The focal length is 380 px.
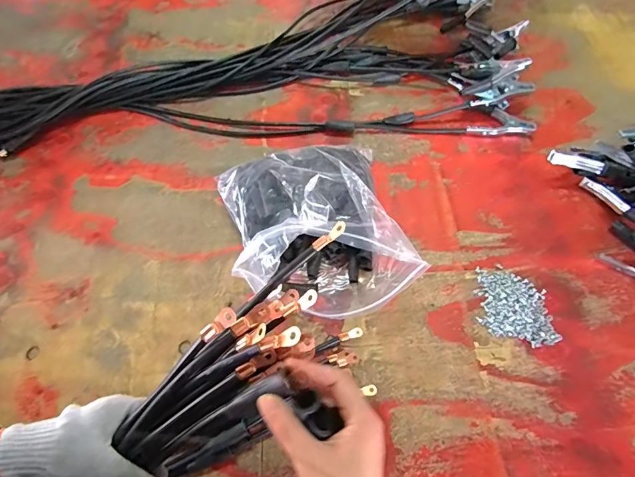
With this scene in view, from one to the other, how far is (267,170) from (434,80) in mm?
457

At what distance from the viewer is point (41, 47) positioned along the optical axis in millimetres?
971

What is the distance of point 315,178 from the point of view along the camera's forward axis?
579 mm

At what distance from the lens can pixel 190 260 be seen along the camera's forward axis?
66.0 cm

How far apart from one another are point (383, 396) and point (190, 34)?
94.5 cm

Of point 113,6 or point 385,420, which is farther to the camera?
point 113,6

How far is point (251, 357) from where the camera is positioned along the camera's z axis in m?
0.32

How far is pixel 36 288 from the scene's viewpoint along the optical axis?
0.65 metres

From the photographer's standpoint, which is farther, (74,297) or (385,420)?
(74,297)

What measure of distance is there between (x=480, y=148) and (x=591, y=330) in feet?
1.25

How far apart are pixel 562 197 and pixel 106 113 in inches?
37.45

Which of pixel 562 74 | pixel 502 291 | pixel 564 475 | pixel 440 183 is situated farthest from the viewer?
pixel 562 74

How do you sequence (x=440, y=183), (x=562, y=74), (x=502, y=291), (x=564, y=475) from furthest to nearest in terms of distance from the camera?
(x=562, y=74) > (x=440, y=183) > (x=502, y=291) > (x=564, y=475)

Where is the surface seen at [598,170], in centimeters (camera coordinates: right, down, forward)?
(49.0, -11.8, 66.1)

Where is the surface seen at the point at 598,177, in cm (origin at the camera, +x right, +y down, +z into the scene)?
(50.6, -11.0, 68.0)

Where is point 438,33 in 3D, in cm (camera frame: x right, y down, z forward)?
(30.2, -50.9, 94.0)

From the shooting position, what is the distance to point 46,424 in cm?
34.7

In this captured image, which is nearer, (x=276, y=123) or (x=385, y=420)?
(x=385, y=420)

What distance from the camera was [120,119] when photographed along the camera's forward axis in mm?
834

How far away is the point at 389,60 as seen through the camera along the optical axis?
85.3cm

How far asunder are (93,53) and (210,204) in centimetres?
58.3

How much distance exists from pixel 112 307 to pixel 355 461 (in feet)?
1.70

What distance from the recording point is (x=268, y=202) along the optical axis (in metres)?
0.62
